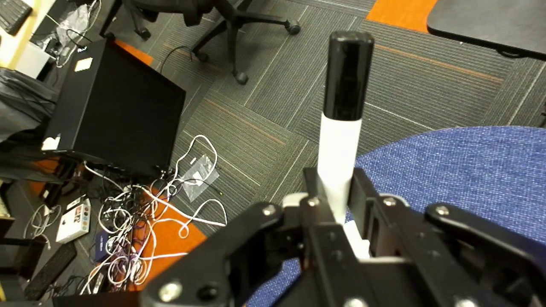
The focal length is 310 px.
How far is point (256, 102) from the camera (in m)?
1.392
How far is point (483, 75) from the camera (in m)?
1.032
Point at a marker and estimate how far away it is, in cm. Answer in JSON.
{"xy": [351, 44], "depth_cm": 12.1}
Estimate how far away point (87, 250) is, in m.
1.532
